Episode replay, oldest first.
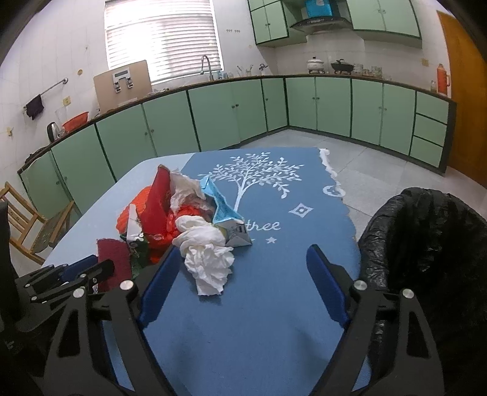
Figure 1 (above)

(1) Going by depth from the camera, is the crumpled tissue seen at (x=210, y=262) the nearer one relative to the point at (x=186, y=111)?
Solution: Yes.
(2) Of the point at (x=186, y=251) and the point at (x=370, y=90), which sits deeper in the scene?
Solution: point at (x=370, y=90)
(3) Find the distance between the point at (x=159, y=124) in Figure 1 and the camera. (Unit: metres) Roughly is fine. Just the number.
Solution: 1.4
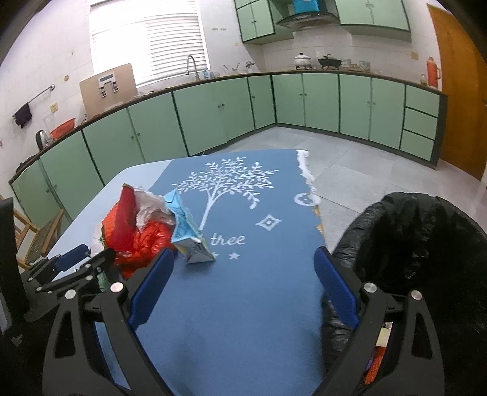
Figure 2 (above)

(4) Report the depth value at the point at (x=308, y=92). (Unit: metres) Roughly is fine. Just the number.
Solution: 1.8
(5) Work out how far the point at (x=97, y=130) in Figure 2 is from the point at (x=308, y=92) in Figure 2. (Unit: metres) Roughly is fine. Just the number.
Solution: 2.1
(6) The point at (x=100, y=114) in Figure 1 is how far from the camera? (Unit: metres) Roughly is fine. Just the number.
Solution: 1.2
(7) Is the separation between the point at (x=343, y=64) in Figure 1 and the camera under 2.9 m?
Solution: Yes.
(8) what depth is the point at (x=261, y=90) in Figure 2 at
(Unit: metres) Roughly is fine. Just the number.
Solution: 2.0
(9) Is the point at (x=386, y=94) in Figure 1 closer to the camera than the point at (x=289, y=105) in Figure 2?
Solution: Yes.
